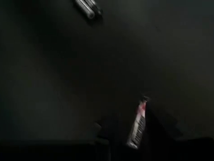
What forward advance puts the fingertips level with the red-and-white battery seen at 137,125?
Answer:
9 mm
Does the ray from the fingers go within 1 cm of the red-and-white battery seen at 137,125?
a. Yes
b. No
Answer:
b. No
